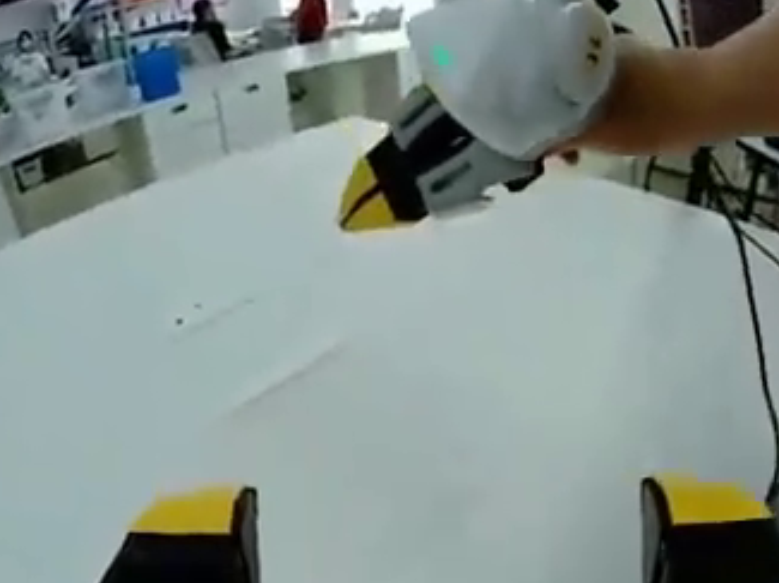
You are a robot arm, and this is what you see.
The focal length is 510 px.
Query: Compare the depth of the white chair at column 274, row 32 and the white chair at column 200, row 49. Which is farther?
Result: The white chair at column 274, row 32
